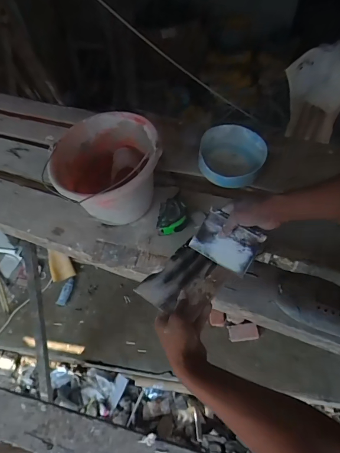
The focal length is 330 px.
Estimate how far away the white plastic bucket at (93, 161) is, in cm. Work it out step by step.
Edge pixels: (46, 163), (157, 163)
True size ≈ 24.4 cm
Size in the image = 157 - 46 = 111 px
Depth = focal length * true size / size in the image = 330 * 24.4 / 111 = 72.5 cm
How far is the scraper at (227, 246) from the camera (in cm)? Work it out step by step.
Edge pixels: (201, 225), (255, 256)
True size ≈ 12.0 cm
Size in the image = sqrt((255 - 201)^2 + (256 - 225)^2) = 62 px
Depth = focal length * true size / size in the image = 330 * 12.0 / 62 = 63.9 cm
